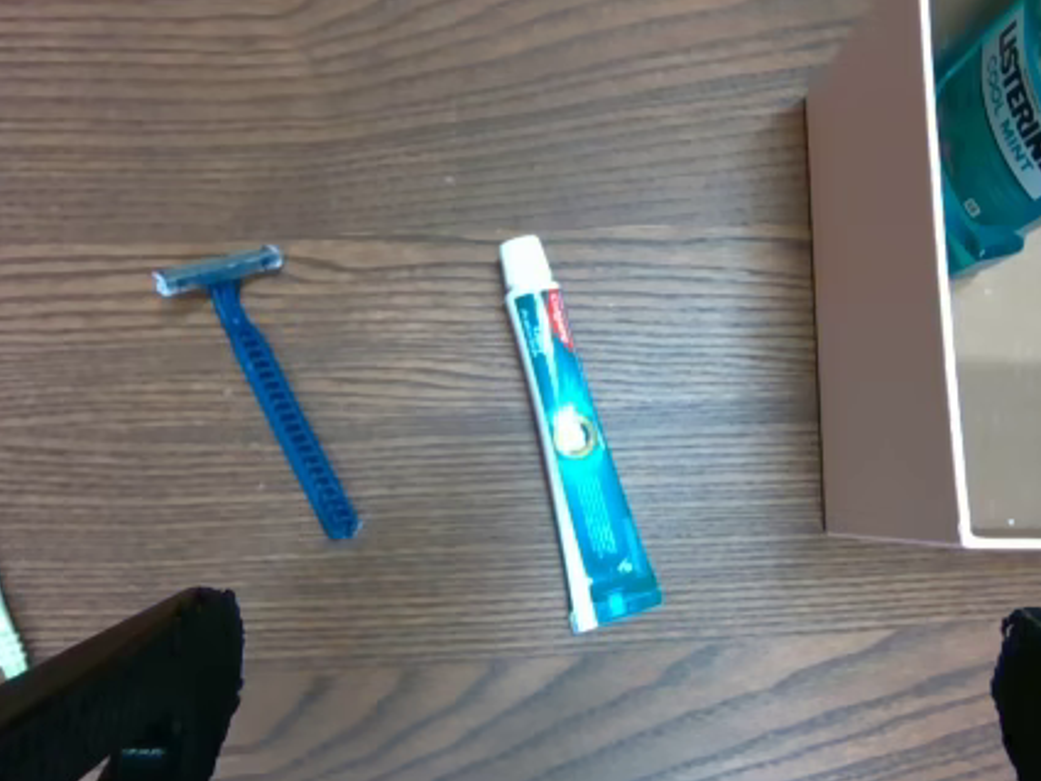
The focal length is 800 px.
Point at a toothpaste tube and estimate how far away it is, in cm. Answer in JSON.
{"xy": [616, 588], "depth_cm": 28.5}
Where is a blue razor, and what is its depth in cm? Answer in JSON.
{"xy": [216, 275], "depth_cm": 28.6}
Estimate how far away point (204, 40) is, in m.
0.316
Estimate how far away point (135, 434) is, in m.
0.285
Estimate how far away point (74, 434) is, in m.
0.283
